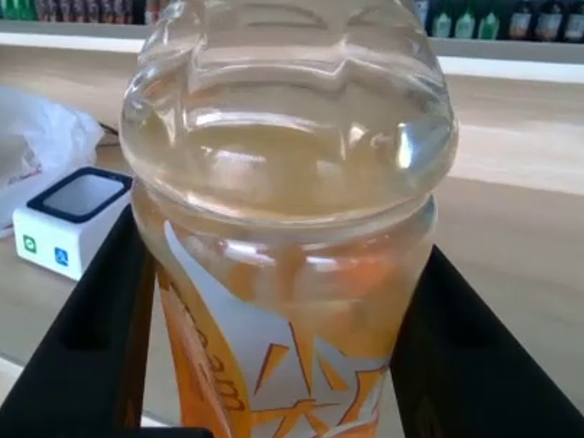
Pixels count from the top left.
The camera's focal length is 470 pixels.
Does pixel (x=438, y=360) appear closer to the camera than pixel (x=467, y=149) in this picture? Yep
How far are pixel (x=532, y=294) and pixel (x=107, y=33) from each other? Just about 64.0 cm.
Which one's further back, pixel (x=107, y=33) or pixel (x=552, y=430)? Pixel (x=107, y=33), I'd say.
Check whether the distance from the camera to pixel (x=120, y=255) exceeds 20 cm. Nope
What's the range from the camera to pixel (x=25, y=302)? The depth is 41.0 cm.
